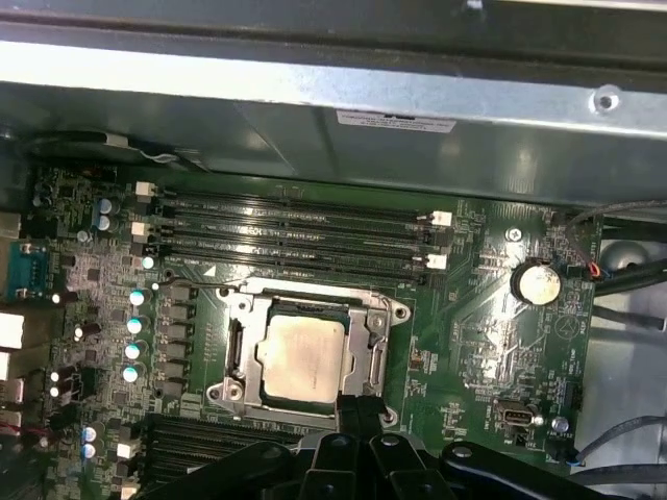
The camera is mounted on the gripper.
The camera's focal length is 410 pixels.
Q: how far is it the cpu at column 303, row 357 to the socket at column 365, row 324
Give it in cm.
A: Around 3.6 cm.
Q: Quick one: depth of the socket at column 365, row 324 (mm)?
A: It's about 214 mm away.
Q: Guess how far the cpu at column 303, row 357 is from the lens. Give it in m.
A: Roughly 0.214 m from the viewpoint.
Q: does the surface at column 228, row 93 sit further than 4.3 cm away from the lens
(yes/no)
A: Yes.
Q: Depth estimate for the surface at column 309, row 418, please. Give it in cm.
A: 21.9 cm or so.
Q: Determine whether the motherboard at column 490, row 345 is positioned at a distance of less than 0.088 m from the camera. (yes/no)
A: No.
